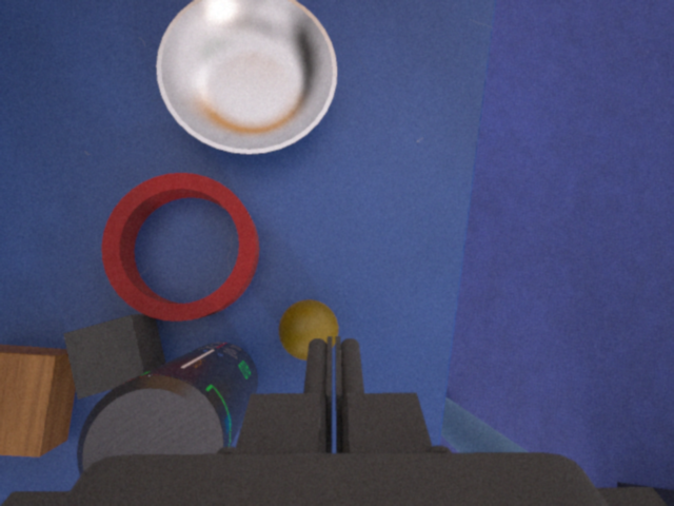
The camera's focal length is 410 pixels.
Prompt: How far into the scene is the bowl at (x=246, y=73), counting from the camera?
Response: approx. 30.4 cm

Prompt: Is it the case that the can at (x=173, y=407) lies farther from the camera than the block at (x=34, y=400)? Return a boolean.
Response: false

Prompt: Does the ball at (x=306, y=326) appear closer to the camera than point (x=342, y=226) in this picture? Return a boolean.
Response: true

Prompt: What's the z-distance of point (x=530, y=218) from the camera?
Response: approx. 124.4 cm

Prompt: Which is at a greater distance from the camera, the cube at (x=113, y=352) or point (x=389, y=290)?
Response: point (x=389, y=290)

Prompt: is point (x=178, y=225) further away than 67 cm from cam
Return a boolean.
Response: false

